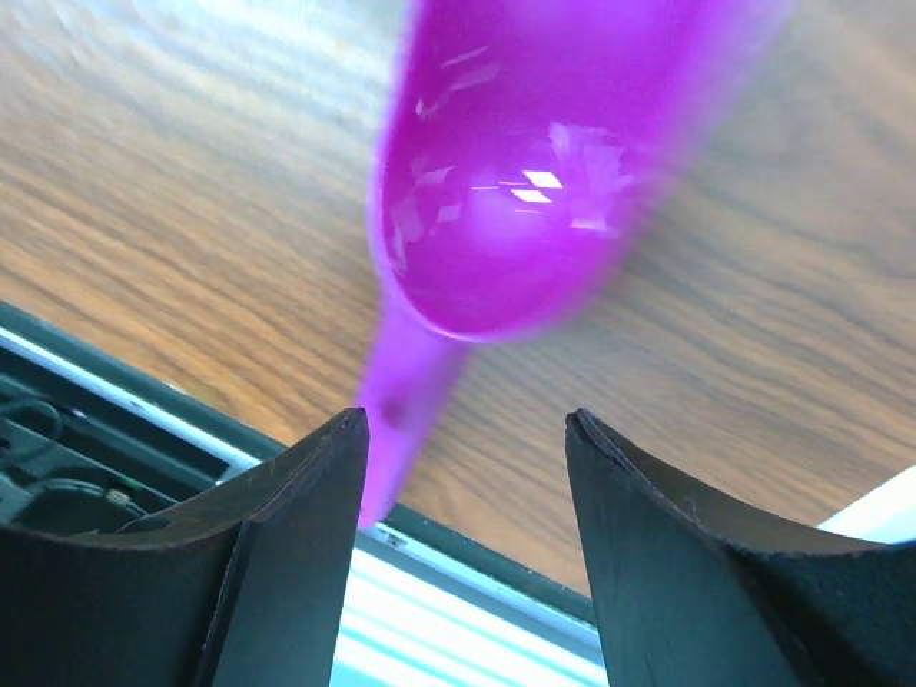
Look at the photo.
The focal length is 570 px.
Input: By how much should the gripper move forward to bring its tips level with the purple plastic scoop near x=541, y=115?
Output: about 0.057 m
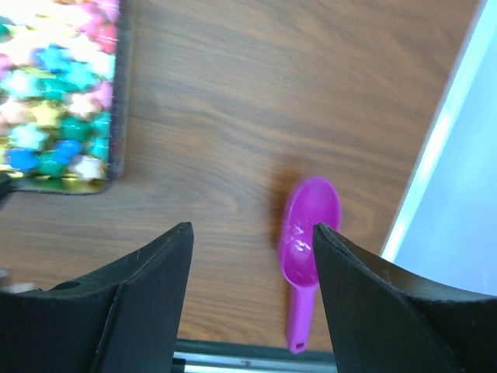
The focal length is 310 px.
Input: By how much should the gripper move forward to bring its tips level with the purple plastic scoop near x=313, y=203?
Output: about 0.102 m
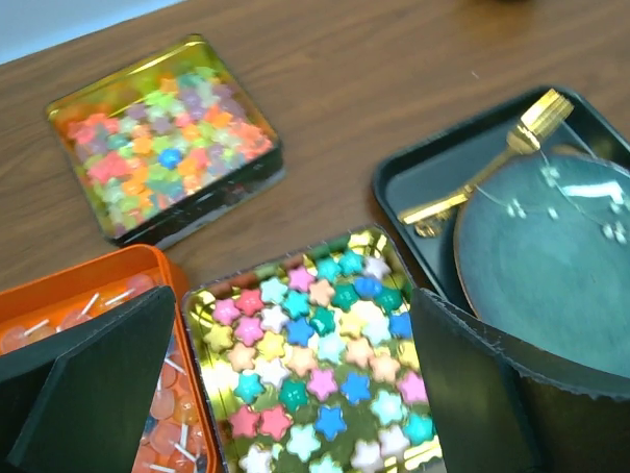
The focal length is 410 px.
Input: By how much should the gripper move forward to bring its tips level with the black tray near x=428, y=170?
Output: about 0.230 m
